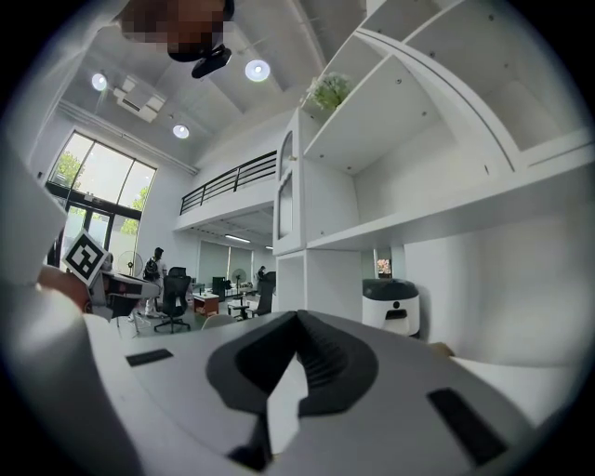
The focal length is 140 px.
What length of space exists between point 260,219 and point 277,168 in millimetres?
3154

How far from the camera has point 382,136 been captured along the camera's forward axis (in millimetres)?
330

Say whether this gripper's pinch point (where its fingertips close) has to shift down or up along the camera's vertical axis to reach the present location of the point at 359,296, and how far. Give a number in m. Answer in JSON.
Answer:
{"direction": "down", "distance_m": 0.144}

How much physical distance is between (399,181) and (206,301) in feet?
12.110

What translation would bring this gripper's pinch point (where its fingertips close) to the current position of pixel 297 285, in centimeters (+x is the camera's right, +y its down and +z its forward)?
(-0.1, 16.2, 51.3)

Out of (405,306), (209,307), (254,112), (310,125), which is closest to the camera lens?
(310,125)

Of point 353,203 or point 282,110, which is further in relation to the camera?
point 282,110

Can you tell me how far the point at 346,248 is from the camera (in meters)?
0.399

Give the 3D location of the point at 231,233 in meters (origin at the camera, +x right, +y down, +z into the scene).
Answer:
(-2.482, -0.180, 4.909)

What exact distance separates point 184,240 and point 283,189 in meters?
5.308

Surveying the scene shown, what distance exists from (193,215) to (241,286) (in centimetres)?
356.8

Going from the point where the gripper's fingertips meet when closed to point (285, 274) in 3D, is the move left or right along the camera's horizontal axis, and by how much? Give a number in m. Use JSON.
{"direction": "left", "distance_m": 0.051}

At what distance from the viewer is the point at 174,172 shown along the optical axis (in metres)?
3.654

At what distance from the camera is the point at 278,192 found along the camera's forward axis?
647 millimetres

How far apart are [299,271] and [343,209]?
33.8 centimetres

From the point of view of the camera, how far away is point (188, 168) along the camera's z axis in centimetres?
393.3

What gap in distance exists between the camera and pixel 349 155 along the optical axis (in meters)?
0.431

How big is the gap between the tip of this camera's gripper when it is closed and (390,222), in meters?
0.166

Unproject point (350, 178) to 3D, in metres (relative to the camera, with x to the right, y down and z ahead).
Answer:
(0.210, -0.250, 0.532)

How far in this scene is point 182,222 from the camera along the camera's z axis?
3.627 metres

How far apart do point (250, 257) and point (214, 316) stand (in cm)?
533.1

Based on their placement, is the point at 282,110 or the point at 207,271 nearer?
the point at 282,110

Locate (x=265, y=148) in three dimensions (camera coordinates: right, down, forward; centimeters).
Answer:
(-79.6, -215.2, 295.5)

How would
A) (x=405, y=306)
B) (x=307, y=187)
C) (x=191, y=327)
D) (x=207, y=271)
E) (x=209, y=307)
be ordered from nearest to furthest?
(x=307, y=187) → (x=405, y=306) → (x=191, y=327) → (x=209, y=307) → (x=207, y=271)

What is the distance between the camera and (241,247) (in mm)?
5768

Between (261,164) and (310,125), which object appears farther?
(261,164)

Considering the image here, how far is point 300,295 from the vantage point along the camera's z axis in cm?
61.8
